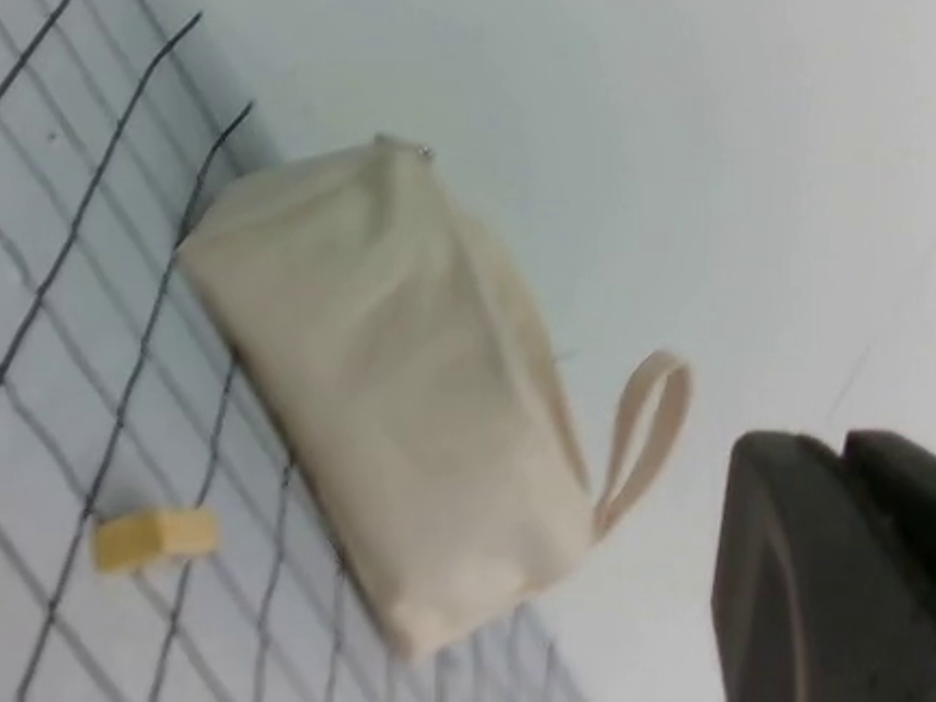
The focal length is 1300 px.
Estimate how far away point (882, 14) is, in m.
0.591
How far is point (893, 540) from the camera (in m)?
0.091
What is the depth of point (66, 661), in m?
0.344
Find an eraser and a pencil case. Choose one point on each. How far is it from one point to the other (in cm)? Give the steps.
Eraser: pixel (157, 540), depth: about 37.7 cm
Pencil case: pixel (397, 388), depth: about 49.9 cm
Gap in the image plane: about 8.1 cm
Depth gap = 49.9 - 37.7 = 12.2 cm
Total distance = sqrt(gap in the image plane^2 + depth gap^2) = sqrt(8.1^2 + 12.2^2) = 14.6 cm
